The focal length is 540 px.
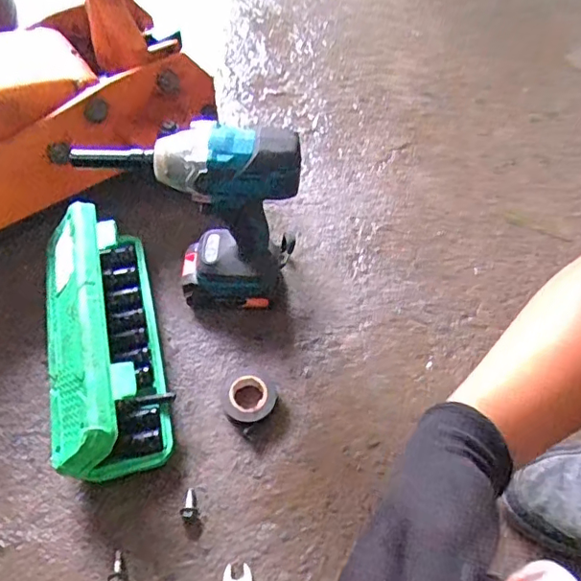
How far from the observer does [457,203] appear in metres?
0.74

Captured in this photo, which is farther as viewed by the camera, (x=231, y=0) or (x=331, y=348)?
(x=231, y=0)

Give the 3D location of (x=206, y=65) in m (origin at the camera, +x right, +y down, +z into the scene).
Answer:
(-0.147, -0.395, 0.946)

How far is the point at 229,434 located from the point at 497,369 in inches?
12.47

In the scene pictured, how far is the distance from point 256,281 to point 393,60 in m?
0.51

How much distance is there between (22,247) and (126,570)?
39.6 cm

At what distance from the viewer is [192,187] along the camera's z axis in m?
0.48

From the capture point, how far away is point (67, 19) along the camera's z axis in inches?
27.95

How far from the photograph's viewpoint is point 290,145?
46.8cm

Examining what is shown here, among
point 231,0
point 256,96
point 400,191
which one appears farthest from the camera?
point 231,0

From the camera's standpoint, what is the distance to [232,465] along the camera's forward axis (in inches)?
21.68

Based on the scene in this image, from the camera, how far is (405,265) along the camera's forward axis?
0.68 m

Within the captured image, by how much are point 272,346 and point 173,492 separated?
7.39 inches

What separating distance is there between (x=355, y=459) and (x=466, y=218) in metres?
0.37

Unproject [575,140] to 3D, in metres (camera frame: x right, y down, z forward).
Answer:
(0.431, -0.226, 0.814)

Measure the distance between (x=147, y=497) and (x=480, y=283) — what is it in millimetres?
453

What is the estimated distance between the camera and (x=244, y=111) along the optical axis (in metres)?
0.83

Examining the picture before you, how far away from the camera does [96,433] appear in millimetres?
460

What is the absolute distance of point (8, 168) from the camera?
622 millimetres

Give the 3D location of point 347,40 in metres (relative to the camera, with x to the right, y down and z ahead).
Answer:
(0.099, -0.433, 0.935)

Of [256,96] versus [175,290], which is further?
[256,96]

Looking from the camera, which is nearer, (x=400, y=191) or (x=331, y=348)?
(x=331, y=348)

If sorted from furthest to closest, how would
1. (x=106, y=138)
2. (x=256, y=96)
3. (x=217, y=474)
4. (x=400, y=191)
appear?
1. (x=256, y=96)
2. (x=400, y=191)
3. (x=106, y=138)
4. (x=217, y=474)
